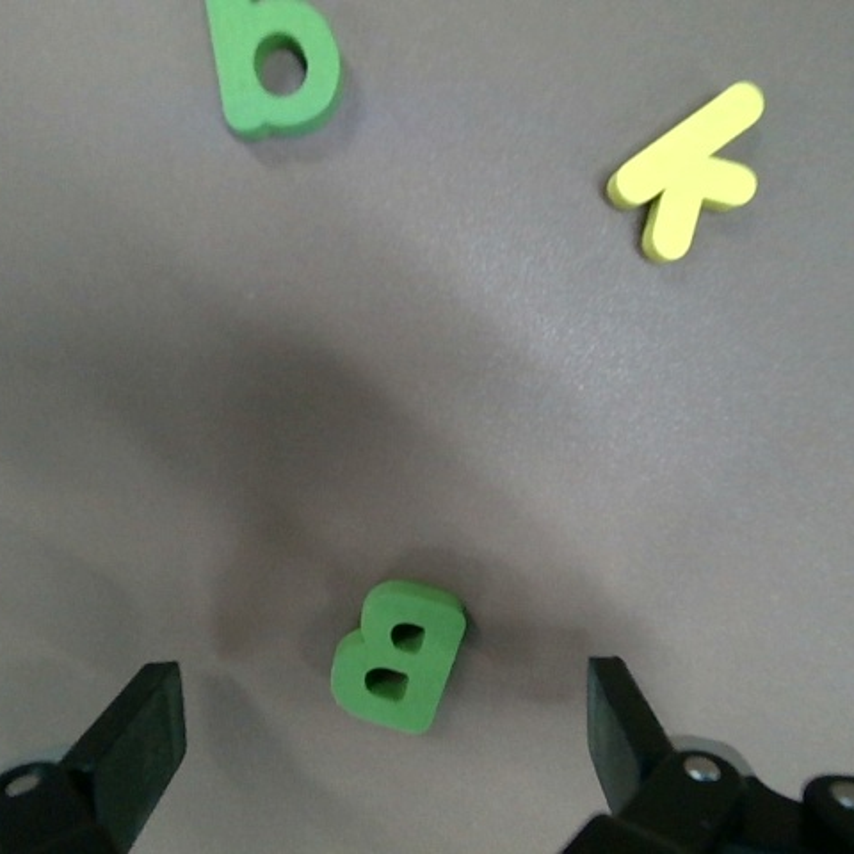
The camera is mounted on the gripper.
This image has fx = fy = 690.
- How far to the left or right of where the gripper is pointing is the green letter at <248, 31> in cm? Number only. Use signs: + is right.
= -2.5
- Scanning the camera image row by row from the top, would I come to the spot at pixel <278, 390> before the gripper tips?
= yes
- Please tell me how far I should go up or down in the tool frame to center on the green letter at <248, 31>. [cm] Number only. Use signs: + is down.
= -14.0
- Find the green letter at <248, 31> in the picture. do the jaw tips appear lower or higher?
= lower
